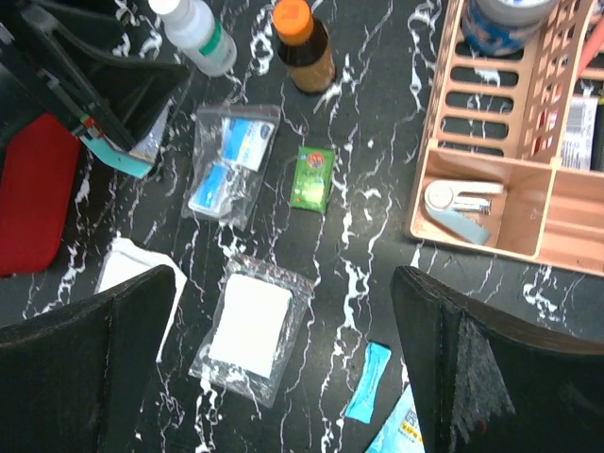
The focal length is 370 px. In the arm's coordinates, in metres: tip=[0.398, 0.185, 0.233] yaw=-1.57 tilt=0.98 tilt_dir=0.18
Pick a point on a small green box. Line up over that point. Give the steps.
Small green box: pixel (315, 162)
Going straight down, the gripper lands at: (344, 264)
Offset right in the picture ≈ -0.023 m
Offset up in the picture ≈ 0.093 m
Picture right, in the arm's axes = (cos(yaw), sin(yaw)) = (cos(-1.57), sin(-1.57)) = (0.001, -1.000)
Picture up, in the arm's axes = (-sin(yaw), cos(yaw)) = (1.000, 0.001)
Move = offset right · picture right + offset up · picture up = -0.023 · (0.001, -1.000) + 0.093 · (1.000, 0.001) = (0.093, 0.023) m
New position = tip + move = (0.398, 0.185) + (0.093, 0.023) = (0.491, 0.208) m
Length of the move = √(0.093² + 0.023²) = 0.096 m
Lined up before moving (within 0.02 m)? 0.096 ≥ 0.02, so no
